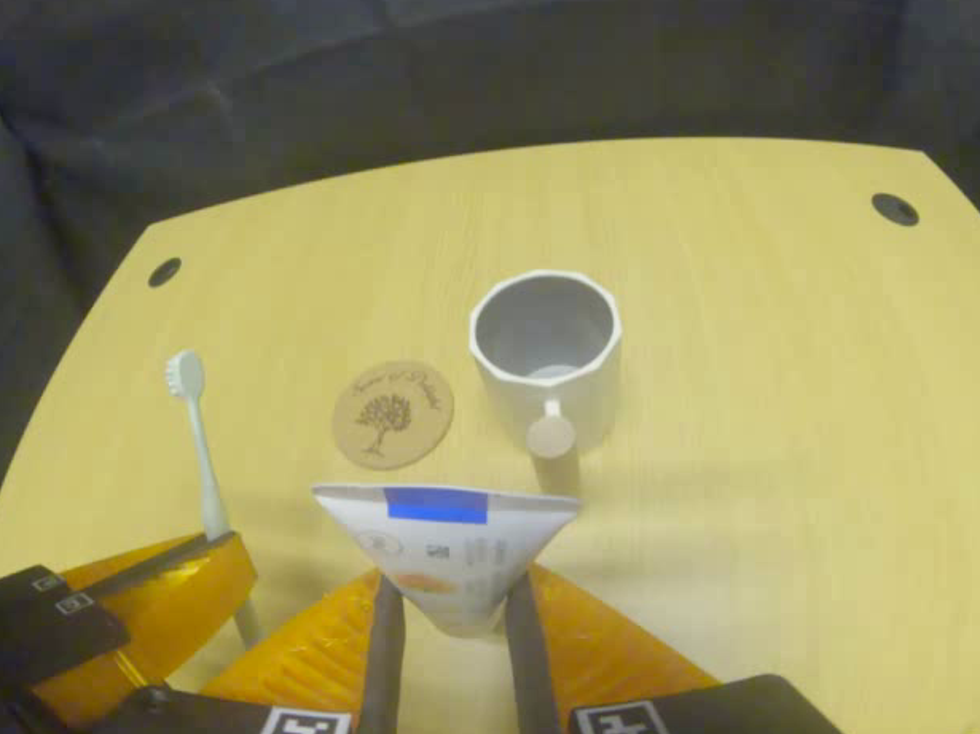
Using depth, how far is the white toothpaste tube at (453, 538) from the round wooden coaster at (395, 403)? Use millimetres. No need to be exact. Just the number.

278

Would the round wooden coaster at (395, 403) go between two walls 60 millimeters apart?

no

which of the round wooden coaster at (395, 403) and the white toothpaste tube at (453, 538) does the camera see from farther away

round wooden coaster

